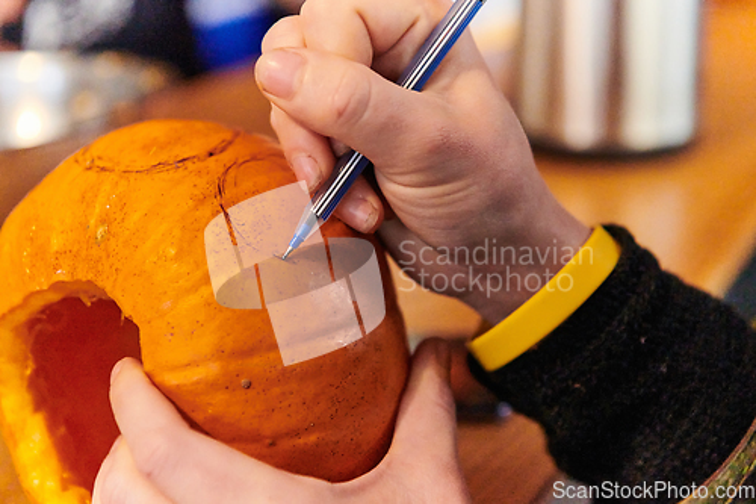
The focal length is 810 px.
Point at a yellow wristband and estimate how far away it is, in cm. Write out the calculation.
Position in the image: (549, 303)
Edges: (481, 365), (616, 242)
Size in pixels = sqrt((616 - 481)**2 + (365 - 242)**2) = 183 px
Physical size ~ 6.3 cm
Depth = focal length * physical size / size in pixels = 810 * 6.3 / 183 = 27.9 cm
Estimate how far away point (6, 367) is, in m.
0.246
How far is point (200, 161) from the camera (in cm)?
24.4
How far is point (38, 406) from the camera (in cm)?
25.1
